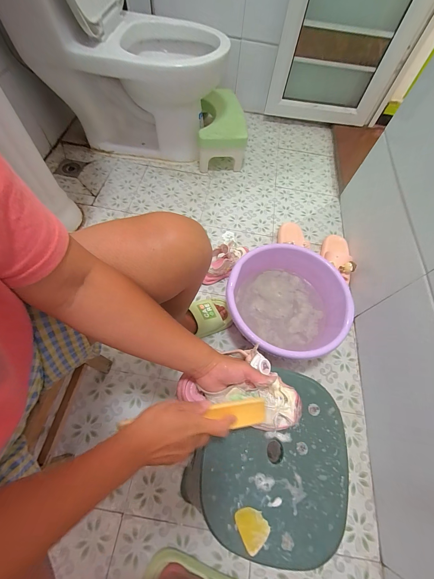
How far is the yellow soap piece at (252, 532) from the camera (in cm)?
35.7
